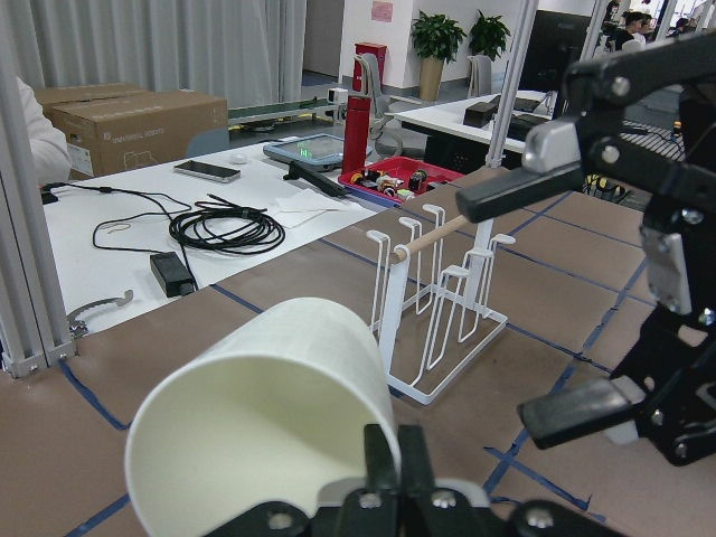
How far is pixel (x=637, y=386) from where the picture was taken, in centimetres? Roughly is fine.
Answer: 20 cm
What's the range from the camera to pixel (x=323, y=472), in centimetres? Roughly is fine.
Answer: 20 cm
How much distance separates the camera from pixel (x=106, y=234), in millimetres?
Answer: 1037 mm
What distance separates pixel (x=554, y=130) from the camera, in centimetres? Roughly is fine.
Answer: 16 cm
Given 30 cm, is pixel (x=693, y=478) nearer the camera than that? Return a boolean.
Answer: False
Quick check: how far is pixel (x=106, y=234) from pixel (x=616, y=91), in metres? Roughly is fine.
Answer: 1.06 m
